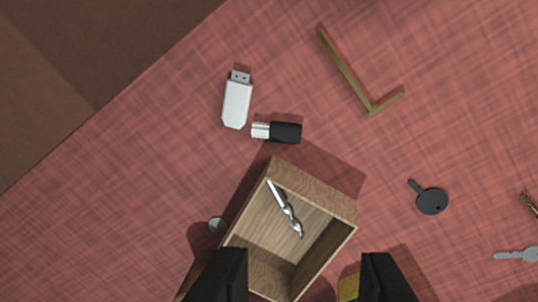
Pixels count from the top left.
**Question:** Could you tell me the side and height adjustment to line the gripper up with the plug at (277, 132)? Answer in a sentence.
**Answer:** To center the plug at (277, 132) on the tool axis, the gripper moves 2.5 cm left and 1.7 cm up.

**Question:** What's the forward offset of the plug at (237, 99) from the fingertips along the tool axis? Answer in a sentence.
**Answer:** Only counting the approach direction, the plug at (237, 99) is forward of the fingertip plane by 19.3 cm.

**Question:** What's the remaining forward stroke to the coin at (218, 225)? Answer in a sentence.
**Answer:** To be level with the coin at (218, 225), the gripper must still advance 22.9 cm.

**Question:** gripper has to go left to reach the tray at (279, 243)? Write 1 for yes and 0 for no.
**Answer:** 1

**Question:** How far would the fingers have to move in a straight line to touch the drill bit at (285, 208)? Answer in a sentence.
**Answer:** The gap from the gripper tips to the drill bit at (285, 208) is around 22.1 cm.

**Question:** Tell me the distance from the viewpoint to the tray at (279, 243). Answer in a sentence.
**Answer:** By my estimate, the tray at (279, 243) is 34.7 cm from the camera.

